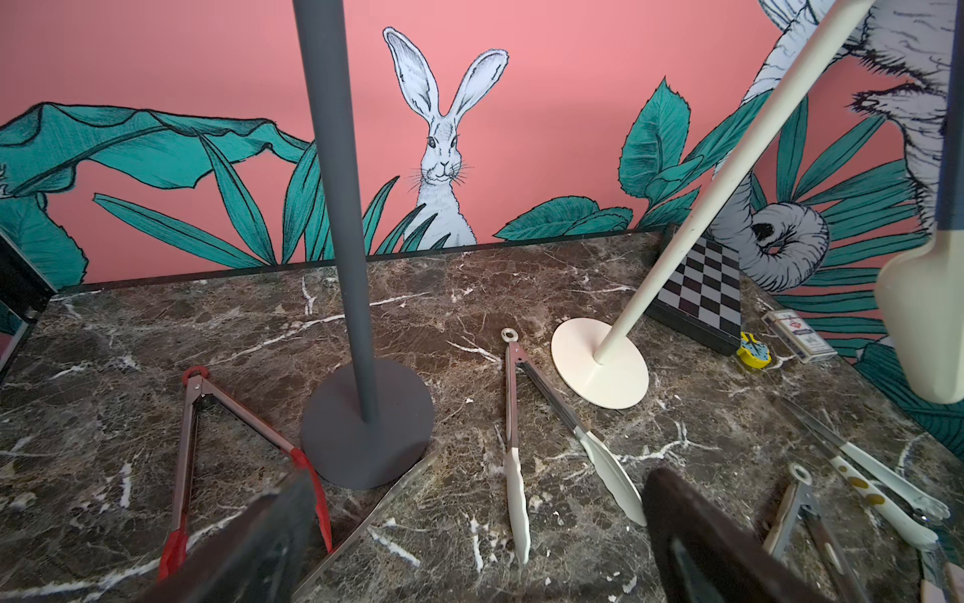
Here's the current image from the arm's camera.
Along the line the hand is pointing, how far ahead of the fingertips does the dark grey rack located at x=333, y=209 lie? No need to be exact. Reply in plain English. Along the tool axis, the dark grey rack located at x=333, y=209 sits beyond the tool tip by 12 centimetres.
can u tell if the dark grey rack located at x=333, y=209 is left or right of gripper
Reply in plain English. To grasp the dark grey rack located at x=333, y=209, the jaws have to slide left.
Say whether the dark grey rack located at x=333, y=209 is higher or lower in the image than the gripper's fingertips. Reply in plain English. The dark grey rack located at x=333, y=209 is higher in the image.
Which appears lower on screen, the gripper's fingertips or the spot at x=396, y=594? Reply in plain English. The spot at x=396, y=594 is lower in the camera image.
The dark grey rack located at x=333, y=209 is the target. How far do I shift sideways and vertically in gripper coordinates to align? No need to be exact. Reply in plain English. The in-plane displacement from the gripper axis to the dark grey rack located at x=333, y=209 amounts to 8 centimetres to the left and 4 centimetres up.
